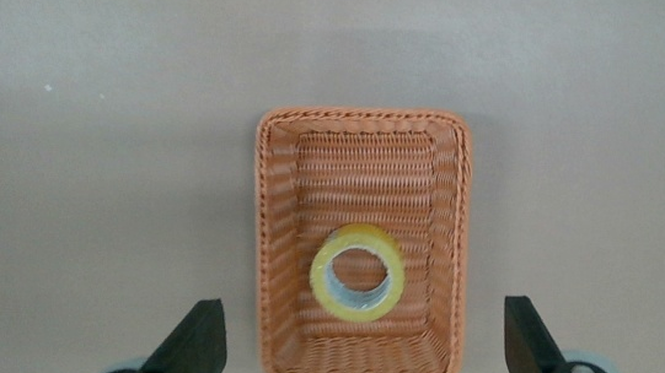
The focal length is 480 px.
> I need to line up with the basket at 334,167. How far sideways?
Estimate: 0.062 m left.
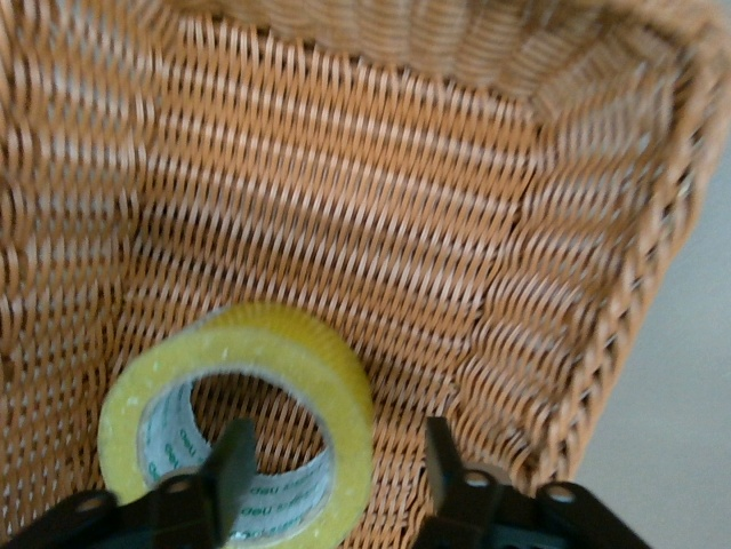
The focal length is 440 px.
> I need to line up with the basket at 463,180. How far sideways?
Estimate: 0.054 m right.
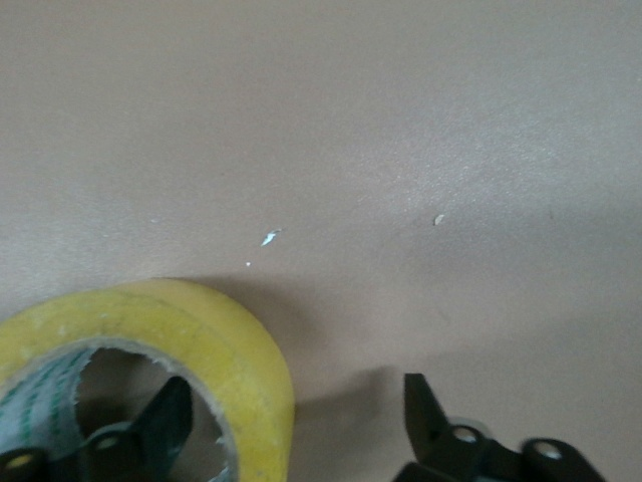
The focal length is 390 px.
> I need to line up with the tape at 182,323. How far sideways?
Estimate: 0.031 m left.
